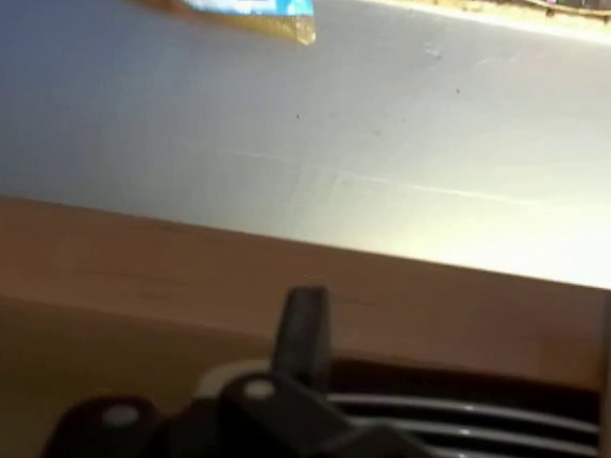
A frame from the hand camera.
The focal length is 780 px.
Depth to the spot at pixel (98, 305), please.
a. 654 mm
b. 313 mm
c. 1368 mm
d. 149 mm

b

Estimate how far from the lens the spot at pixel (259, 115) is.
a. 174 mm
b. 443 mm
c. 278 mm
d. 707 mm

d

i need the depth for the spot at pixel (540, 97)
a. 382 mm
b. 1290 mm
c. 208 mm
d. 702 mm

d

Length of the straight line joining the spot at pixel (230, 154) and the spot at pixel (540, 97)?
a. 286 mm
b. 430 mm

a

